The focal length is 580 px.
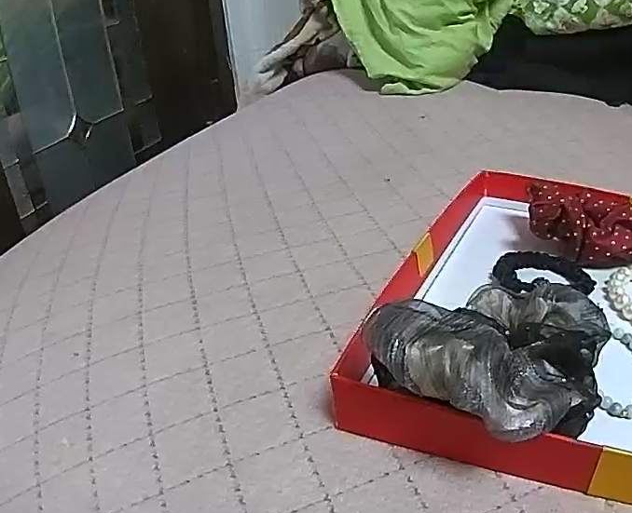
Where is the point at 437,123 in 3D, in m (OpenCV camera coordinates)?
(0.137, -0.158, 0.644)

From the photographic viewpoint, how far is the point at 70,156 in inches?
36.98

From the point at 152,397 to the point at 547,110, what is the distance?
0.589 metres

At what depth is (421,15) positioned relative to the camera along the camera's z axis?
2.336 feet

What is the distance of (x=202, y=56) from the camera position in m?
1.176

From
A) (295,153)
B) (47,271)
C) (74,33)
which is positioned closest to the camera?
(47,271)

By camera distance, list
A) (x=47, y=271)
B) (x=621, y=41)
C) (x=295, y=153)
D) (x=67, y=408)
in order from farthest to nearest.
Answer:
1. (x=621, y=41)
2. (x=295, y=153)
3. (x=47, y=271)
4. (x=67, y=408)

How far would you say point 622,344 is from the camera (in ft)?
0.868

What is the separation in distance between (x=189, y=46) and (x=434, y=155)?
77.7 centimetres

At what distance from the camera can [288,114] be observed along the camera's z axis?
73.1cm

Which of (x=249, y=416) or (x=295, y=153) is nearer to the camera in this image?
(x=249, y=416)

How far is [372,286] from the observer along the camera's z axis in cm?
34.7

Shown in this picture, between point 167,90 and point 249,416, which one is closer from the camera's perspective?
point 249,416

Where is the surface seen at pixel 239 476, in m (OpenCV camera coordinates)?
(-0.034, 0.093, 0.231)

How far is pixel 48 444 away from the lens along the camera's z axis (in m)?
0.266

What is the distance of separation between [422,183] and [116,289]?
0.269 metres

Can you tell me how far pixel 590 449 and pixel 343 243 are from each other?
24.9 centimetres

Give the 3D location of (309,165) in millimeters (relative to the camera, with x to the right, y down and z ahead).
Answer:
(-8, -90, 560)

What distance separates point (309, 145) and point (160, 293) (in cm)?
30.0

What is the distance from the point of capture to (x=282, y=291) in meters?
0.354

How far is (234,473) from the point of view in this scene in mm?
232

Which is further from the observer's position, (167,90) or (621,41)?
(167,90)

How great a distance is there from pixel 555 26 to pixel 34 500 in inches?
31.11
